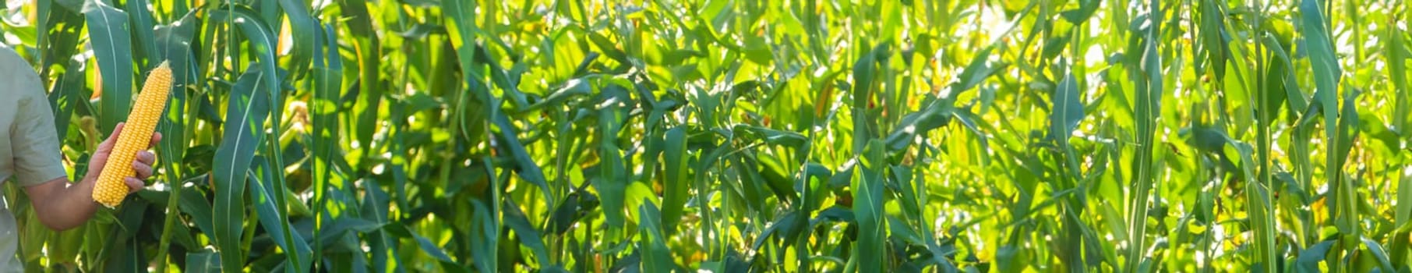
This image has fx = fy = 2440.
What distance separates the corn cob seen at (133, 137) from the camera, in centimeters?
Depth: 308.6 cm.
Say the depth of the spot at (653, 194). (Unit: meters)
That's 3.763 m.
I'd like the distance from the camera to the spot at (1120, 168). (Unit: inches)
I'd estimate 157.8 in.
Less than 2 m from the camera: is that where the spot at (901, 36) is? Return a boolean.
false
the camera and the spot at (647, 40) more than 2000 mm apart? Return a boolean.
true
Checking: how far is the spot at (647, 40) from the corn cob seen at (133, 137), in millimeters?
I'd say 1135 mm.
